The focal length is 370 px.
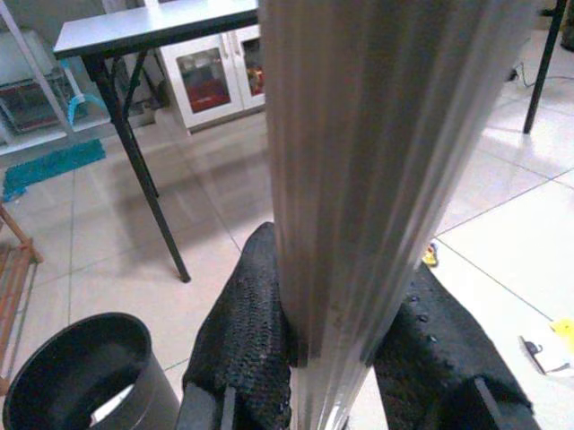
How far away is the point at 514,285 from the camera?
93.4 centimetres

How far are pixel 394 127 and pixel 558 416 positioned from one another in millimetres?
888

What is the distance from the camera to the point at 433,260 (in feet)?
3.39

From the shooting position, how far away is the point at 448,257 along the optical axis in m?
1.04

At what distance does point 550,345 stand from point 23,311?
1.40 metres

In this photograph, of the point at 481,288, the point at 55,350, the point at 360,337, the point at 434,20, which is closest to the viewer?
the point at 434,20

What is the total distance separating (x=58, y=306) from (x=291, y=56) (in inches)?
50.81

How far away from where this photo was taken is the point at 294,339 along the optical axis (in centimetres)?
6.8

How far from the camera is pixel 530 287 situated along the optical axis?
92.5 cm

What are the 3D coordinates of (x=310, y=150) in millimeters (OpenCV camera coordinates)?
(3, -10, 56)

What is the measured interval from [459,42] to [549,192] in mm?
1443

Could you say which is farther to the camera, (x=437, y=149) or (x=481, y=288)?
(x=481, y=288)

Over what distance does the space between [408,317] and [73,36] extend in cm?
105.8

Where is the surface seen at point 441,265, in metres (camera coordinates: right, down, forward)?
(0.422, 0.139, 1.017)

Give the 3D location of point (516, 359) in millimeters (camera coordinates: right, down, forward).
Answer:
(484, 309, 781)

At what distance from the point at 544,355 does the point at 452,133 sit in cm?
92.7

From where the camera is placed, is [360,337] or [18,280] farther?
[18,280]

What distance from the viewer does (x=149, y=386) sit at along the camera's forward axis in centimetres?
64.5

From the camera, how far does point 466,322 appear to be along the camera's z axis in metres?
0.06

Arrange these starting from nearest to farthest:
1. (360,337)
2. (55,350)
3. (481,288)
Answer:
(360,337), (55,350), (481,288)

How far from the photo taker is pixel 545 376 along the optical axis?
0.74 metres

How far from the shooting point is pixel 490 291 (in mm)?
928

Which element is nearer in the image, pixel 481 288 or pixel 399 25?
pixel 399 25
